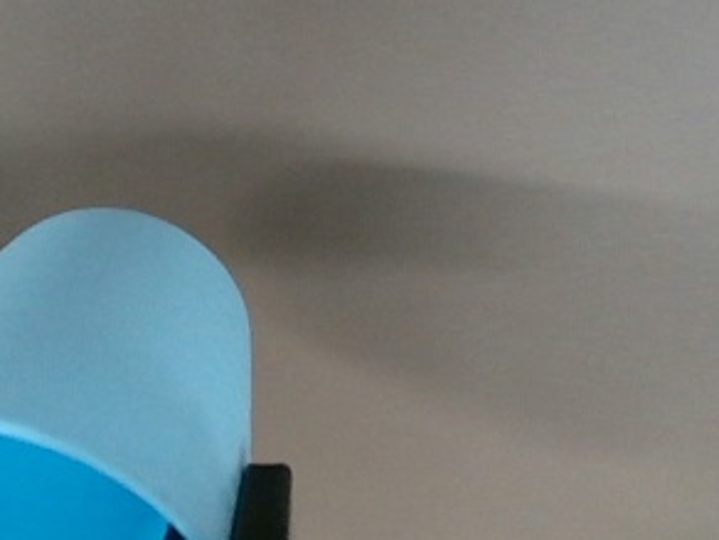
Operator: From the camera's point of view, which is nearer: the spot at <712, 203> or the spot at <461, 405>?
Robot: the spot at <712, 203>
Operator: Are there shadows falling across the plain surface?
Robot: Yes, soft ones
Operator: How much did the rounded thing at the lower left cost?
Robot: The photo doesn't show its price, so I can't tell.
Operator: Which of these two is further from the camera: the cup @ <25, 417>, the spot at <387, 304>?
Robot: the spot at <387, 304>
Operator: Of the spot at <705, 294> and the spot at <62, 274>, which sits deeper in the scene?
Robot: the spot at <705, 294>
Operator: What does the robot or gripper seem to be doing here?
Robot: Possibly holding a rounded object
